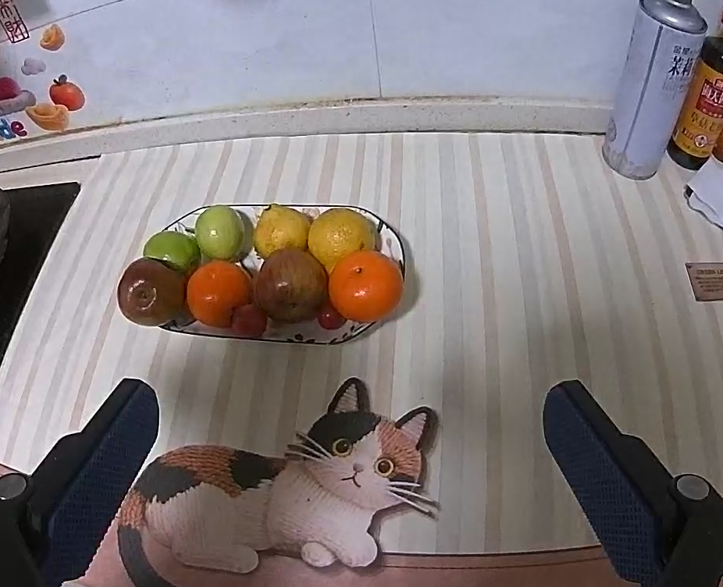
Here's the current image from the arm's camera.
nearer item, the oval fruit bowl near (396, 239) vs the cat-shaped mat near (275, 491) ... the cat-shaped mat
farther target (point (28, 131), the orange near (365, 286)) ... point (28, 131)
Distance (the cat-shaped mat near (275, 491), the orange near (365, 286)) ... 0.19 meters
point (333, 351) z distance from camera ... 0.44 meters
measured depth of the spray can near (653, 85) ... 0.40 meters
